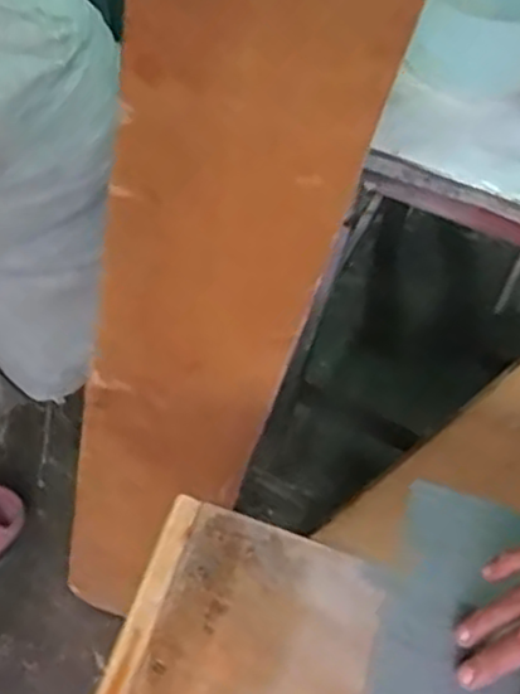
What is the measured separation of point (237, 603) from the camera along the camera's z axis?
60.3 cm

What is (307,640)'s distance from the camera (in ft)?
1.96

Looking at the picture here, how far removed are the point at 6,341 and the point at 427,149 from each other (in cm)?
84.8

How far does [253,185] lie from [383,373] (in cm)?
106.3

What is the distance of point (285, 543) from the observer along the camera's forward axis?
0.63m

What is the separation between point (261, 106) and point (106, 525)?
26.93 inches

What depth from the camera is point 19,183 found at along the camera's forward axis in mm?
1238

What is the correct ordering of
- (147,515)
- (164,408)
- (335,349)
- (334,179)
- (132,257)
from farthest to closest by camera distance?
(335,349), (147,515), (164,408), (132,257), (334,179)

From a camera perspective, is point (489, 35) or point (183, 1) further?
point (489, 35)

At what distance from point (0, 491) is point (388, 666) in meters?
0.94

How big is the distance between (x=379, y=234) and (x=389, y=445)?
55.0cm

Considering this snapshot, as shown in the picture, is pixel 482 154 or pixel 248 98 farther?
pixel 482 154

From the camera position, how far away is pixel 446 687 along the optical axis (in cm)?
58.7

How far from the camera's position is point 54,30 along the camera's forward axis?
1.14m

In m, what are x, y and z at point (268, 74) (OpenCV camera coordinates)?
(0.005, -0.187, 0.602)

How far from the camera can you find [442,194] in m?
0.93

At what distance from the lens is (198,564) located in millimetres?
616

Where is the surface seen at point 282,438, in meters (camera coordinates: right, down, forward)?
(0.034, 0.155, 1.505)

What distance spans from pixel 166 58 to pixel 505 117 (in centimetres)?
49.3

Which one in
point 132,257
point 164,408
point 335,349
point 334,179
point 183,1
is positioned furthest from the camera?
point 335,349

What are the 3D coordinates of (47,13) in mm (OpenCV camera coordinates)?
(-289, -454, 1149)

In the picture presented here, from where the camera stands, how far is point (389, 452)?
1.42 m

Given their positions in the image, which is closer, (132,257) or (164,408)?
(132,257)
